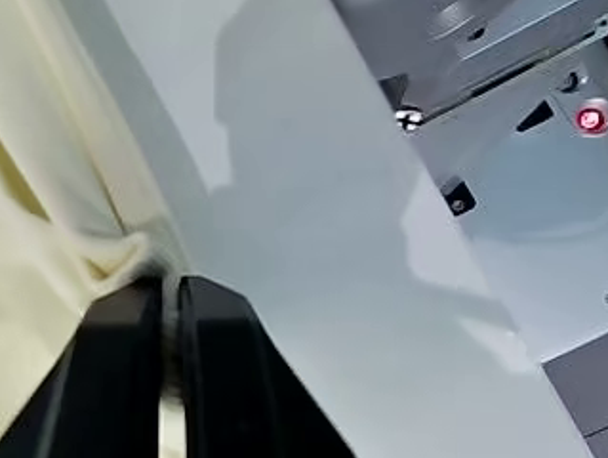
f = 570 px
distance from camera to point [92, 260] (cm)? 9.7 cm.
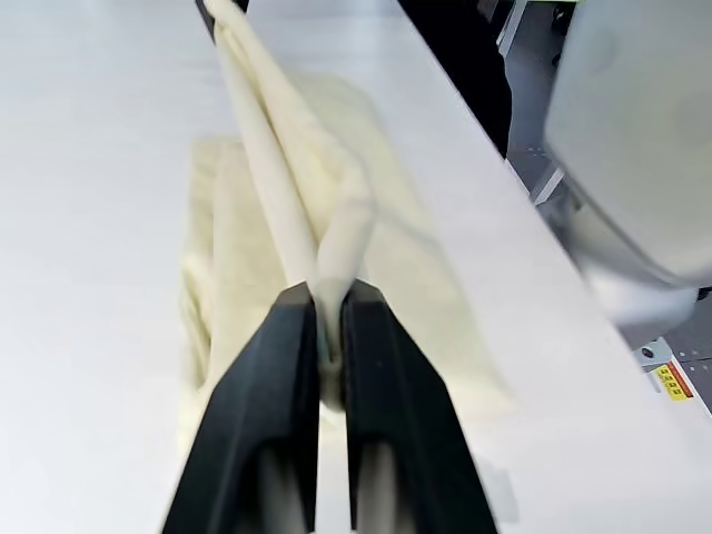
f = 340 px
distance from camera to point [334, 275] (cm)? 8.4 cm.
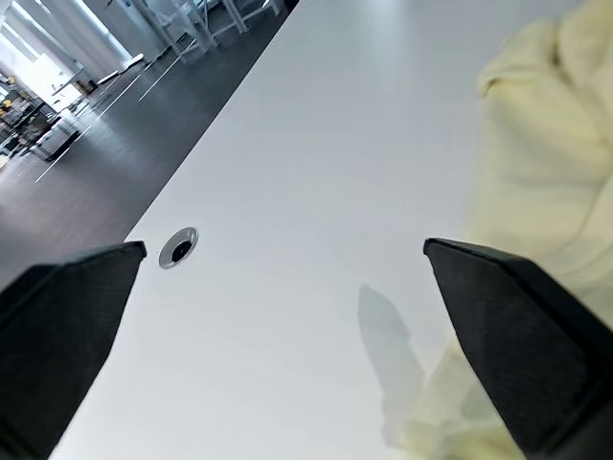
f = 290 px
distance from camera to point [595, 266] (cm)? 16.1 cm.
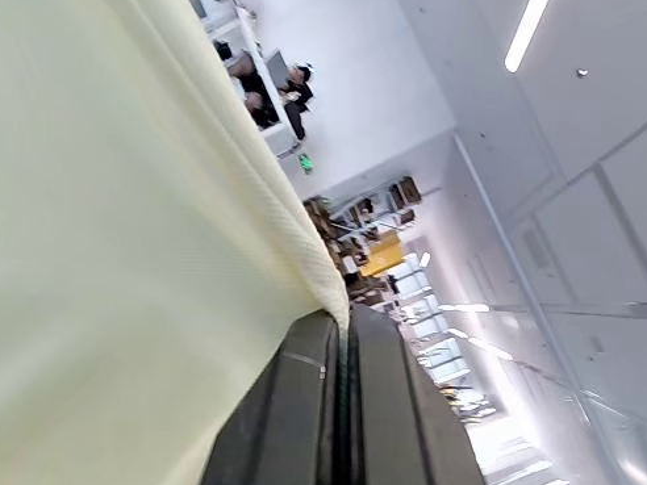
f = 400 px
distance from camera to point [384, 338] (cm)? 7.3 cm.
